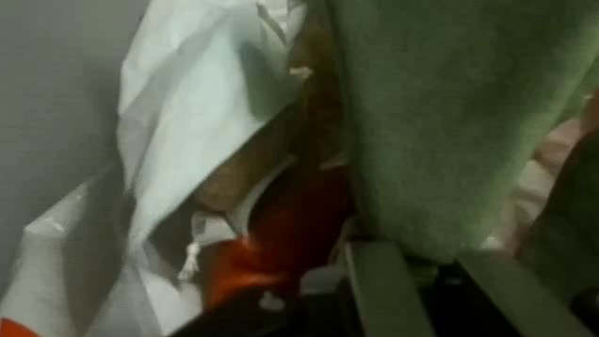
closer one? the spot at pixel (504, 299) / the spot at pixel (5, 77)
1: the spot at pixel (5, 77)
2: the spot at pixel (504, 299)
2: the spot at pixel (504, 299)
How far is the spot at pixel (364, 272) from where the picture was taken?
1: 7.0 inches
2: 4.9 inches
2: 4.9 inches
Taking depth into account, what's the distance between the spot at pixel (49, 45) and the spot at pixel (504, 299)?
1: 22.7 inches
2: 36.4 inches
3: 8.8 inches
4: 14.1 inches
4: 14.1 inches
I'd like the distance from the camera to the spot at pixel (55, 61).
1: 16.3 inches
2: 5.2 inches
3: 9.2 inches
1: 16.3 inches
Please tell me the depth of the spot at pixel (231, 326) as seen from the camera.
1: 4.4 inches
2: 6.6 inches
1: 4.4 inches
